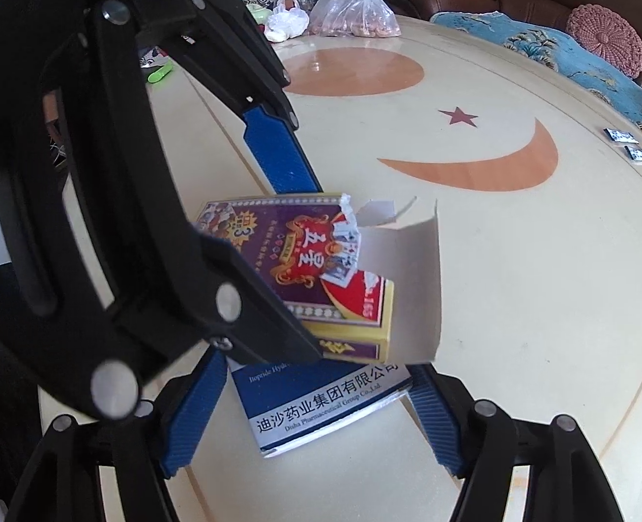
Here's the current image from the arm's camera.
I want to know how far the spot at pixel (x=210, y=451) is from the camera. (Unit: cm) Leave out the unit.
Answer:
10.6
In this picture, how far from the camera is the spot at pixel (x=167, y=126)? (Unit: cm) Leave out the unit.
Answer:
29.3
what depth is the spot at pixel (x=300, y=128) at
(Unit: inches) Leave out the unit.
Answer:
9.4
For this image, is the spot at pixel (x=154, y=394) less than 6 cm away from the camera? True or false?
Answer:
False.
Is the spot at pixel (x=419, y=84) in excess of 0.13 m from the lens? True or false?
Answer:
True.
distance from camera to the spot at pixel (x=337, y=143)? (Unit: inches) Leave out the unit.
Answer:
8.5
